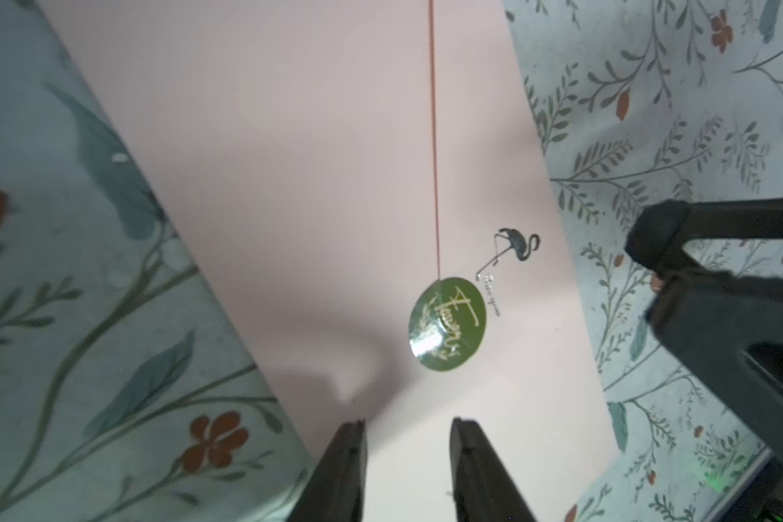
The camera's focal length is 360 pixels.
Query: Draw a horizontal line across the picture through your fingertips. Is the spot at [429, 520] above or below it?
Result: below
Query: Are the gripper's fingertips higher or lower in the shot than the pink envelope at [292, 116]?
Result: lower
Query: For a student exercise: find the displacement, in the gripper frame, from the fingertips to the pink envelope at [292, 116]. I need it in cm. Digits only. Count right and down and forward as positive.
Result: -2.9, -7.4, 2.4
